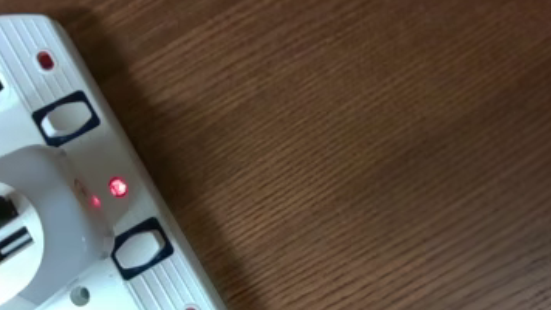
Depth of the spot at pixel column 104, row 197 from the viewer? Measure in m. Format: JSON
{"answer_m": 0.172}

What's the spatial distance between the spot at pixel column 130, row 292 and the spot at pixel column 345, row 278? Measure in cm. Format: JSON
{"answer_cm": 8.1}

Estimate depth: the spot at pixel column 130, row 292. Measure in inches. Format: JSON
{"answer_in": 6.6}

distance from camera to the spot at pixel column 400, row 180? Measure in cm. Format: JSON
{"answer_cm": 19.6}

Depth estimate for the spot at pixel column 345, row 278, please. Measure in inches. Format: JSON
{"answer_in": 7.6}

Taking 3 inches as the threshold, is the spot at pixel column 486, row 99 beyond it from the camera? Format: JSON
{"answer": true}

